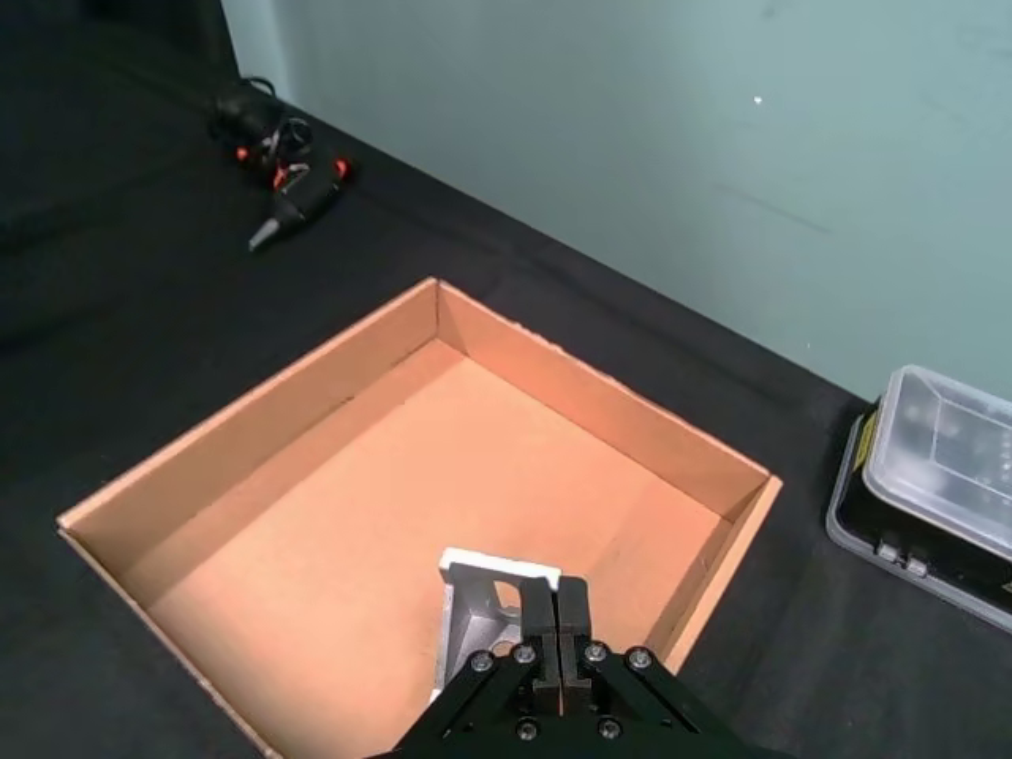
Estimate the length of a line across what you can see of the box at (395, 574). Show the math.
Actual size ≈ 21.4 cm
Opposite edges: (211, 695), (653, 406)
Size in pixels = √((653 - 211)² + (695 - 406)²) = 528 px
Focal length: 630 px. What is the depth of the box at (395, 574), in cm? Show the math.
Depth = focal length · actual size / size in pixels = 630 · 21.4 / 528 = 25.5 cm
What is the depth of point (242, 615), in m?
0.24
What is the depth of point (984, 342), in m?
0.54
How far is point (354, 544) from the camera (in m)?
0.27
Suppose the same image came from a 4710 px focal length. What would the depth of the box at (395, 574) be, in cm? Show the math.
Depth = focal length · actual size / size in pixels = 4710 · 21.4 / 528 = 190.9 cm
